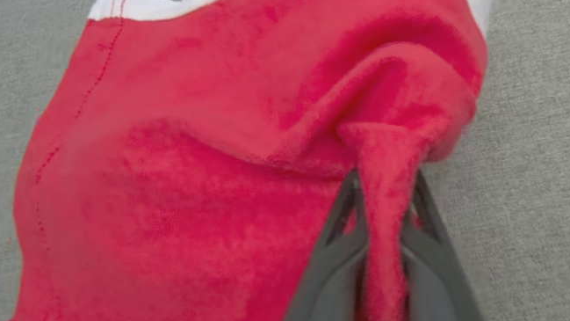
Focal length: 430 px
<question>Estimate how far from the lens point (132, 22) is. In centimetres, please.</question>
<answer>17.7cm</answer>
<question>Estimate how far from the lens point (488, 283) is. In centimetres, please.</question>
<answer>13.9cm</answer>
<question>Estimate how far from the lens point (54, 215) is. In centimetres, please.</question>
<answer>15.2cm</answer>
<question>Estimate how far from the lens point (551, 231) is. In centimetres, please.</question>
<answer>13.8cm</answer>
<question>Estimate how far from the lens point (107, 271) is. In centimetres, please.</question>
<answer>14.0cm</answer>
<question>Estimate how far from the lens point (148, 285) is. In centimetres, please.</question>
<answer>13.4cm</answer>
